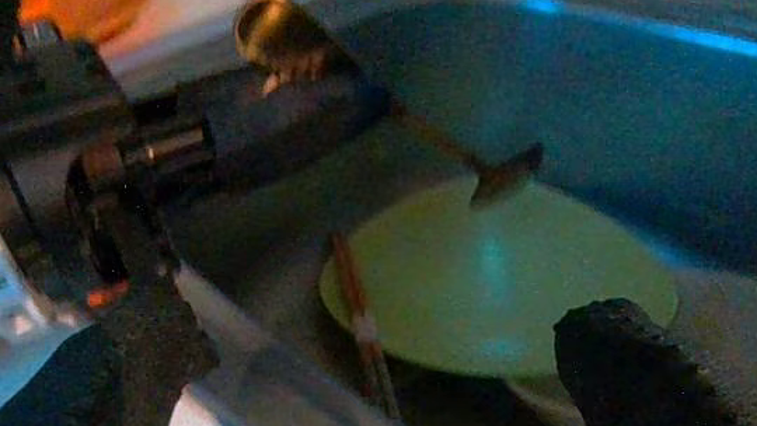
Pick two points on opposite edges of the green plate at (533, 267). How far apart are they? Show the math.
Real size ≈ 18.7 cm
Edge pixels: (376, 317), (631, 236)
Apparent size = √((631 - 376)² + (317 - 236)²) = 268 px
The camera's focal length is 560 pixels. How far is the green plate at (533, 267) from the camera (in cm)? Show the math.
Depth = focal length × real size / apparent size = 560 × 18.7 / 268 = 39.1 cm
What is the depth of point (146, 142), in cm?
13.3
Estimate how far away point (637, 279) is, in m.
0.351
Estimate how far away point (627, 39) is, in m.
0.357
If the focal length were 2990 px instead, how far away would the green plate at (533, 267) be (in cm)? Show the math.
Depth = focal length × real size / apparent size = 2990 × 18.7 / 268 = 208.6 cm
